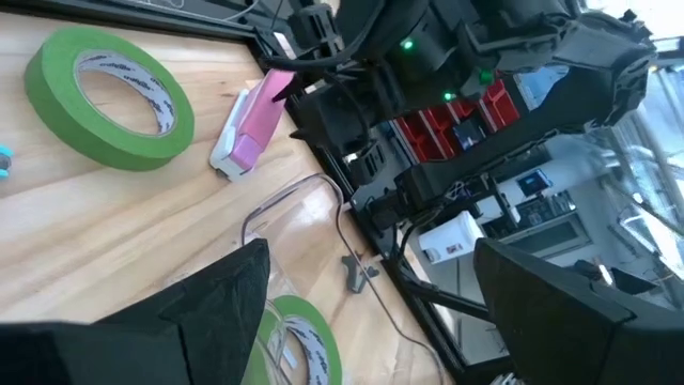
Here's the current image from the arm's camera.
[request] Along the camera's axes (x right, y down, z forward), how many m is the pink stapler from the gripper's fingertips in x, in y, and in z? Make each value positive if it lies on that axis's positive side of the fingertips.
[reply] [-0.111, -0.093, 0.261]
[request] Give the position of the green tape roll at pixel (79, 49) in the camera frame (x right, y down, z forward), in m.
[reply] [-0.205, -0.113, 0.264]
